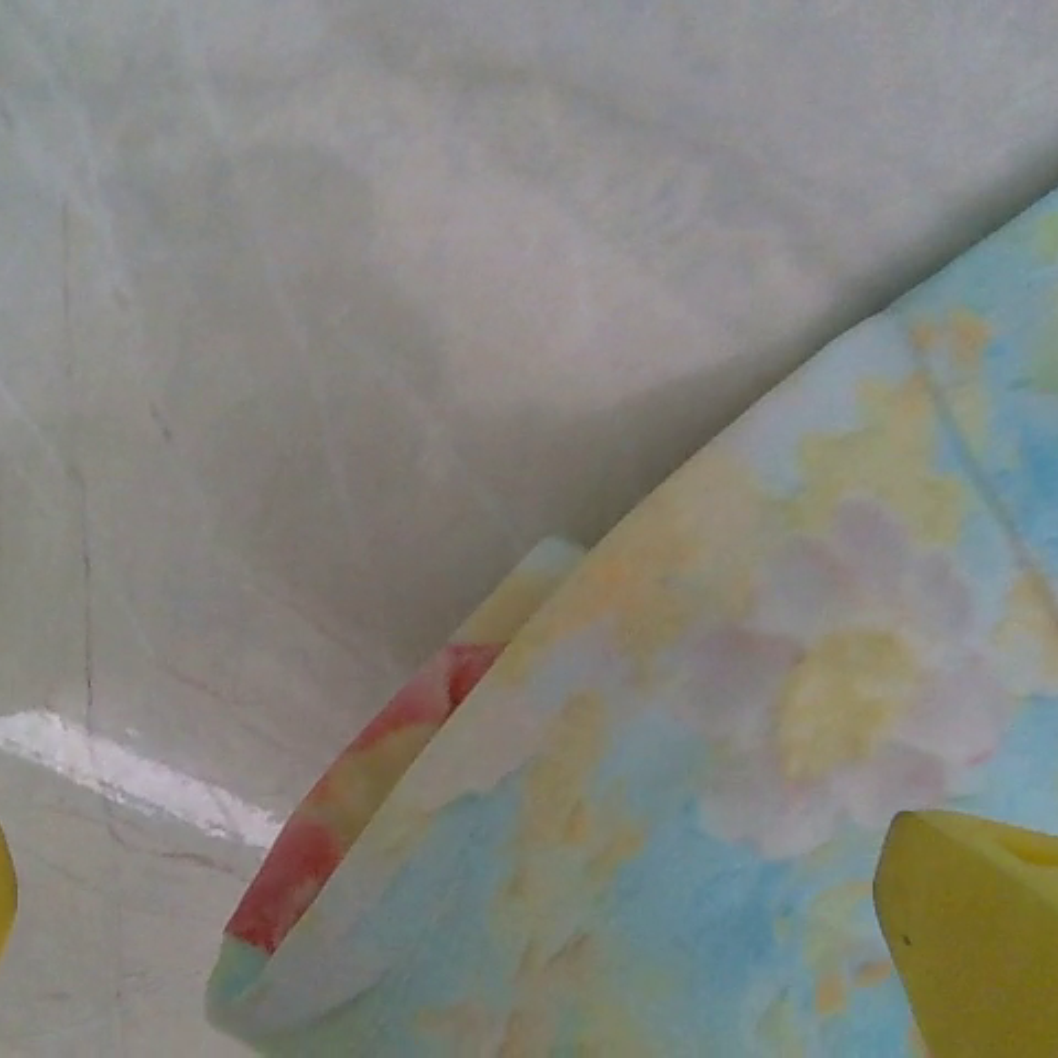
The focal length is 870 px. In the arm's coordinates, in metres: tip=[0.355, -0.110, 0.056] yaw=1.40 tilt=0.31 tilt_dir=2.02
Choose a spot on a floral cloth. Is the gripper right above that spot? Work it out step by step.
Floral cloth: at (878, 607)
Spot straight below the gripper: (411, 782)
Error right in the picture ≈ 0.073 m
Error up in the picture ≈ 0.014 m
Picture right, in the arm's axes = (cos(yaw), sin(yaw)) = (cos(1.40), sin(1.40)) = (0.170, 0.985)
Picture up, in the arm's axes = (-sin(yaw), cos(yaw)) = (-0.985, 0.170)
Move = error right * picture right + error up * picture up = 0.073 * (0.170, 0.985) + 0.014 * (-0.985, 0.170) = (-0.001, 0.074) m
New position = tip + move = (0.355, -0.110) + (-0.001, 0.074) = (0.354, -0.036) m
Length of the move = sqrt((-0.001)^2 + 0.074^2) = 0.074 m
Lined up (within 0.02 m)? 0.074 >= 0.02, so no
